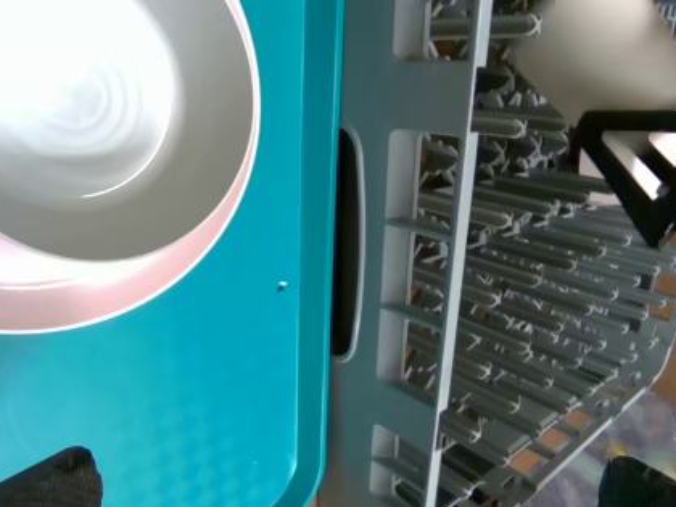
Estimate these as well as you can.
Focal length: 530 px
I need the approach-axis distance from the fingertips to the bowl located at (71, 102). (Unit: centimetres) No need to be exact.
16 centimetres
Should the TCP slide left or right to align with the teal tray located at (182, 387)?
left
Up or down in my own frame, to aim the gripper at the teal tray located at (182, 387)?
down
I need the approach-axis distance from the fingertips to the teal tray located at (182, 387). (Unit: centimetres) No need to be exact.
17 centimetres
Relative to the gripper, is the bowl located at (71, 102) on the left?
yes
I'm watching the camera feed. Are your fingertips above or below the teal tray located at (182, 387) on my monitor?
below
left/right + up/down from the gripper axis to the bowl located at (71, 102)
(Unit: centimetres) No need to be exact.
11 centimetres to the left; 5 centimetres up
